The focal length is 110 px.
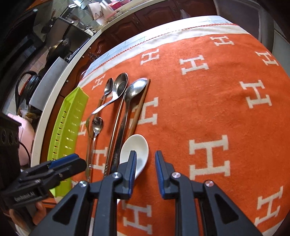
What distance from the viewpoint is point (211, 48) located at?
14.8 cm

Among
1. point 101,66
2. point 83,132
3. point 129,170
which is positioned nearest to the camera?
point 129,170

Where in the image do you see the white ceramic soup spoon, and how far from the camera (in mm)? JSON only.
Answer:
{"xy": [136, 142], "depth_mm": 139}

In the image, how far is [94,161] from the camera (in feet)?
0.60

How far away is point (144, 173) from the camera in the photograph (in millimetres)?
130

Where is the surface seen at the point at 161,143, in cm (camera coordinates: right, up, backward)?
(2.0, -2.2, -13.4)

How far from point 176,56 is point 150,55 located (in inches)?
2.62

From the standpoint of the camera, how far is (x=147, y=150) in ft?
0.42

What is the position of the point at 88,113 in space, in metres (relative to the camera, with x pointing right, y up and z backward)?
(-0.143, 0.029, -0.253)

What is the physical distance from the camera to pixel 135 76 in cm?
21.3

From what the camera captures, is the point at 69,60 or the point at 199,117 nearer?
the point at 199,117

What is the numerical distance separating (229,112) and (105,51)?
1.00m

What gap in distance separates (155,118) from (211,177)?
10.4 cm

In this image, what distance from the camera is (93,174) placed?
0.563ft

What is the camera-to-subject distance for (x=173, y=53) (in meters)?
0.19

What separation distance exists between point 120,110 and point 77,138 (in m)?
0.15

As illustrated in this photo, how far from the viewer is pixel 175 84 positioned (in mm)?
157

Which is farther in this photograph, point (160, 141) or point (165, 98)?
point (165, 98)
